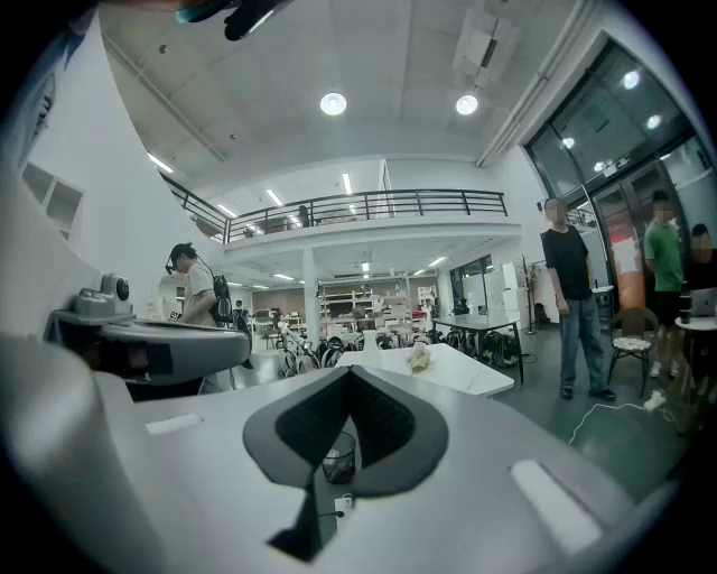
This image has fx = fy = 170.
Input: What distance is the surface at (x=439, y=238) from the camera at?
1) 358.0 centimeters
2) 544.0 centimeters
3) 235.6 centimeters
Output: 1
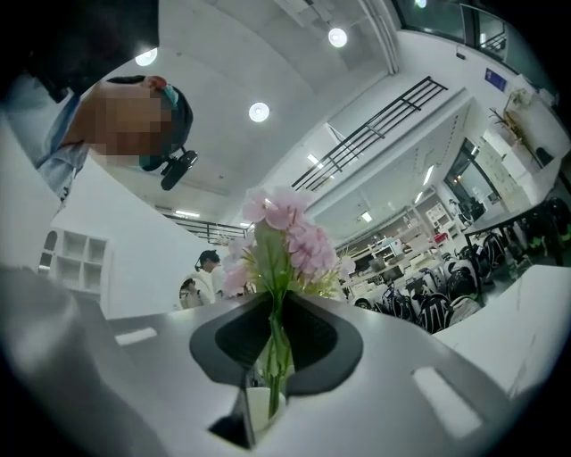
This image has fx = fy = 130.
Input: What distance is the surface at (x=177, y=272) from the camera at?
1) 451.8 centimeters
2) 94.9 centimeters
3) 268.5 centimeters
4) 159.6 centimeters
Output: 4
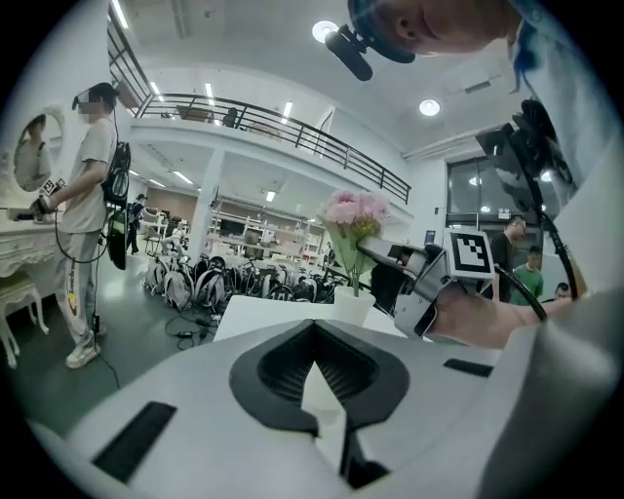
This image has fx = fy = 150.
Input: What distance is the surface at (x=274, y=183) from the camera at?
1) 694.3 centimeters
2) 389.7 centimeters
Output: 2
